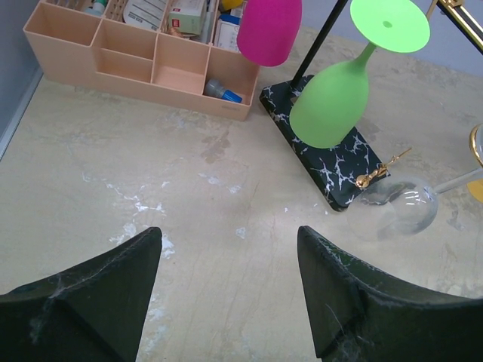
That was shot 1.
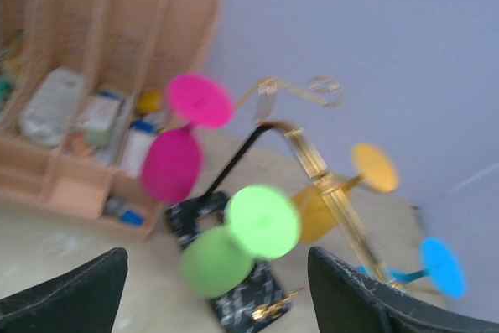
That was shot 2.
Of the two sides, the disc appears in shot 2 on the right.
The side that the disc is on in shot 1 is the right.
